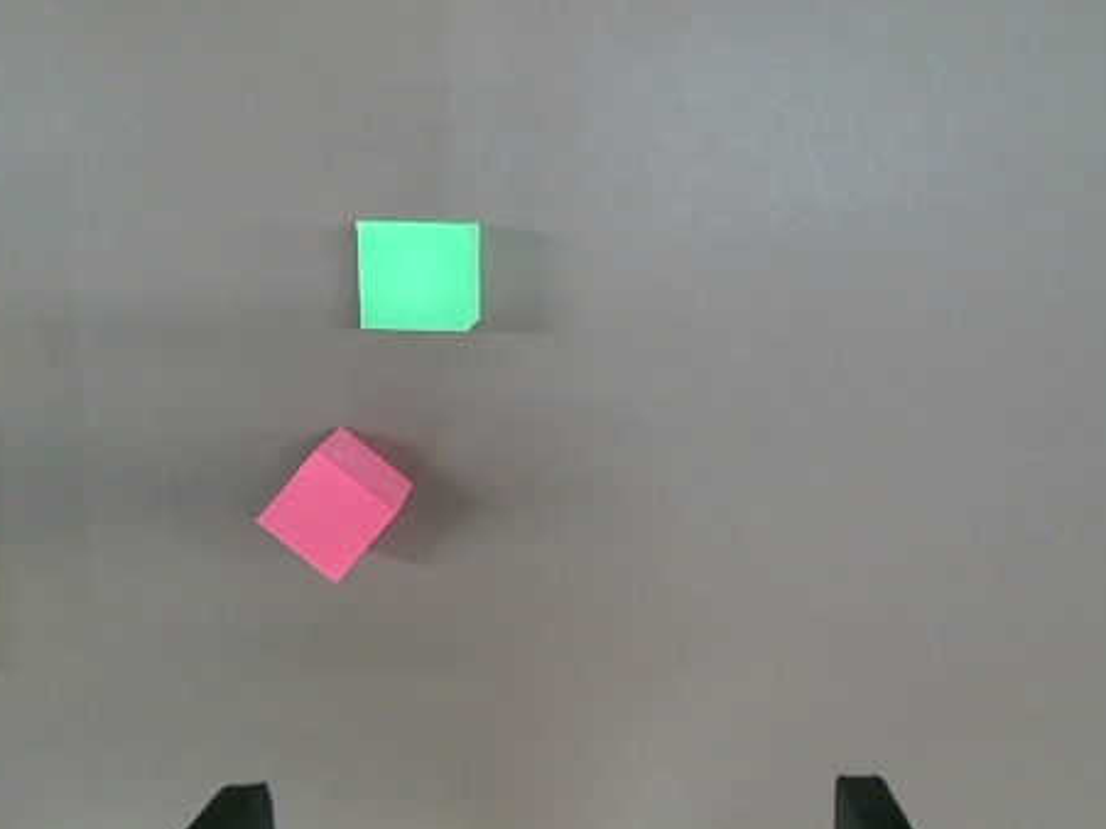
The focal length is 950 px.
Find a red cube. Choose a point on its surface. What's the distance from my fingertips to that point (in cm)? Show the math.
Where the fingertips would meet: at (556, 796), depth ≈ 16.4 cm
Red cube: at (334, 504), depth ≈ 55.9 cm
Forward = object depth − fingertip depth = 55.9 − 16.4 = 39.5 cm
Right of the fingertips ≈ -15.7 cm
Down from the fingertips ≈ -2.8 cm
Distance = √(forward² + right² + down²) = √(39.5² + (-15.7)² + (-2.8)²) = 42.6 cm
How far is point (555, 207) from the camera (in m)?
0.580
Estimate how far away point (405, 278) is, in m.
0.531
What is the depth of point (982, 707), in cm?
67.2
